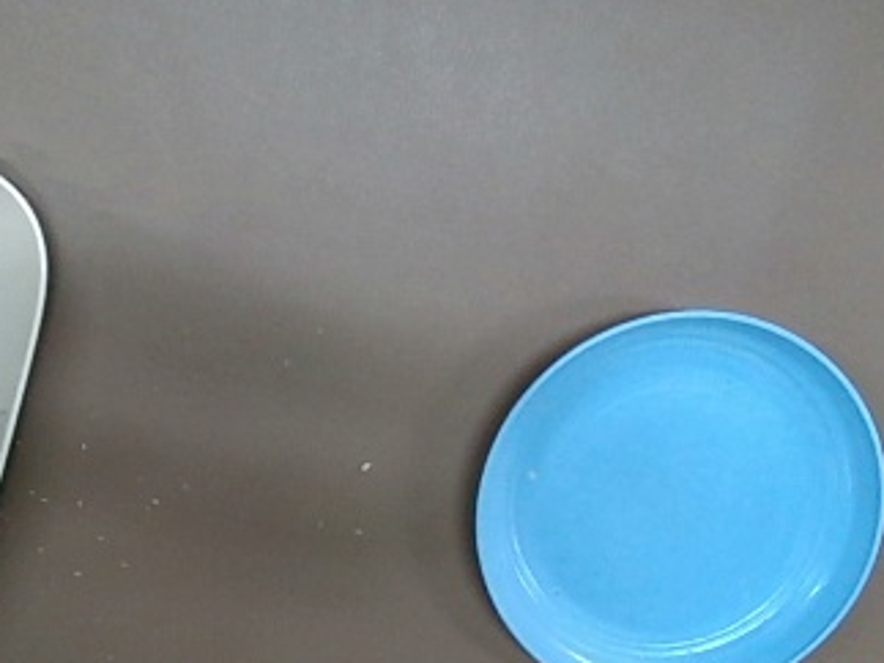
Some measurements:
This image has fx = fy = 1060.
The blue plate seen at (680, 494) has a depth from the camera of 20.5 inches.
Width-wise, the blue plate seen at (680, 494) comes in at 7.8 inches.
